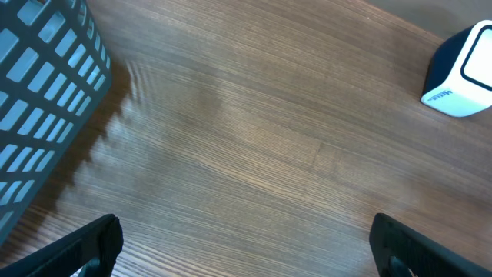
Prompt: What lateral offset separates the white barcode scanner from the gripper's fingertips? (Unit: cm) Use signs: + is left.
Response: -31.9

Prompt: Tell me how much farther the gripper must advance to line up with the white barcode scanner. (Unit: cm)
Response: 30.1

